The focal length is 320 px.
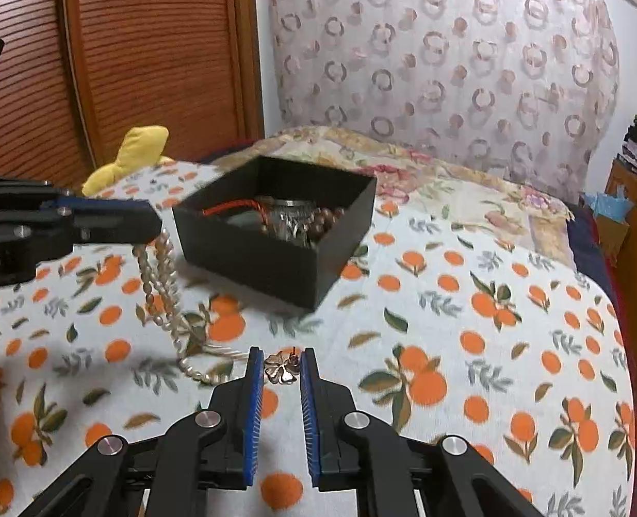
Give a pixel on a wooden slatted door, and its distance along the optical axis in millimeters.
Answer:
[154, 36], 742 millimeters

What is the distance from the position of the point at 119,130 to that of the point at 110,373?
0.889 m

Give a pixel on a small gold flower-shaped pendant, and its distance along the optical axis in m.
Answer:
[282,369], 0.120 m

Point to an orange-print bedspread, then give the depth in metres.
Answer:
[464,324], 0.217 metres

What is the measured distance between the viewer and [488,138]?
66.79 inches

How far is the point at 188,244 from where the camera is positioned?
24.8 centimetres

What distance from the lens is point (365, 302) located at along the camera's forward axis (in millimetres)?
234

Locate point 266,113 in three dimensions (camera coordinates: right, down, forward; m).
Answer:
(-0.357, -1.088, 2.171)

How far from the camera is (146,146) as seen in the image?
0.581 m

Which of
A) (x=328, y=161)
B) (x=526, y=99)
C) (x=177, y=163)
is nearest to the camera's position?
(x=177, y=163)

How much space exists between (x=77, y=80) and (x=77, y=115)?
0.111 metres

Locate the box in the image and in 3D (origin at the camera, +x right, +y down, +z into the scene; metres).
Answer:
[263,263], at (-0.038, 0.003, 0.217)

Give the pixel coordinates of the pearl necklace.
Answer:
(163, 283)

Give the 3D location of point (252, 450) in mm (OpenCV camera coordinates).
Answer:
(-16, 49, 69)

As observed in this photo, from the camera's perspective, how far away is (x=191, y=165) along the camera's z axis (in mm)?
461

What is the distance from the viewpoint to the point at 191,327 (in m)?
0.206

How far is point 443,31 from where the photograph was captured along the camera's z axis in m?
1.437

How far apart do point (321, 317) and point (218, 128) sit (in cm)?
119.3

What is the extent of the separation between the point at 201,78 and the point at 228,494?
1.259 metres

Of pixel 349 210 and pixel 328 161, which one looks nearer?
pixel 349 210

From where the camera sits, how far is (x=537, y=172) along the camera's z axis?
1.625 metres

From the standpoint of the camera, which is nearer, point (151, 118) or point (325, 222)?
point (325, 222)
